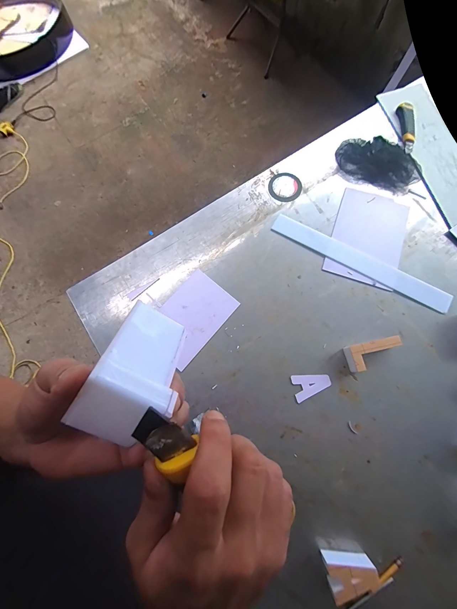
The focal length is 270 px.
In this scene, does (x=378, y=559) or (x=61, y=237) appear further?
(x=61, y=237)

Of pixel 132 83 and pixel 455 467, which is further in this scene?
pixel 132 83

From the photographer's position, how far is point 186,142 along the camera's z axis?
1.792 m

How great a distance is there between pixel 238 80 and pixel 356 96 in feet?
2.716

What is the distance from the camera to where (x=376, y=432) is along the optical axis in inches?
22.28

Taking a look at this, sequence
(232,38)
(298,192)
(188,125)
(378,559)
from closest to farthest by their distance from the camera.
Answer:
(378,559), (298,192), (188,125), (232,38)

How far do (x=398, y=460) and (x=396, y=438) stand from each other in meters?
0.041

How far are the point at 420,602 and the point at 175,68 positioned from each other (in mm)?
2873

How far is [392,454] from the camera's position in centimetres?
55.7

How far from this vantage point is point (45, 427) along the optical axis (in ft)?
0.586

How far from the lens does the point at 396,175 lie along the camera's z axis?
713 millimetres

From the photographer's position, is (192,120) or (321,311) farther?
(192,120)

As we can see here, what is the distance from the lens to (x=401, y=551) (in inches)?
20.24

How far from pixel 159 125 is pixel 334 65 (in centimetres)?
121.4

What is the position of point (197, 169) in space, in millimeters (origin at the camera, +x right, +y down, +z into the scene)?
(-197, -853, 1692)

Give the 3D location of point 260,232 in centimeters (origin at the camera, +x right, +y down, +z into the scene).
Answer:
(8.4, -19.0, 70.2)

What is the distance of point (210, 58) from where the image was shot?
2.029m

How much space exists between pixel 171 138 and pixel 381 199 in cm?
159.5

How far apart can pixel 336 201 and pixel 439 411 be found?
0.551 meters

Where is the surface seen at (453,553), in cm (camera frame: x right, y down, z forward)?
(43.4, 48.0, 51.7)

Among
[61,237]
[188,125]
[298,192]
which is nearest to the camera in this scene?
[298,192]

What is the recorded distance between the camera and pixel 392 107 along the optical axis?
786 millimetres

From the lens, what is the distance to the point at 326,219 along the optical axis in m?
0.707
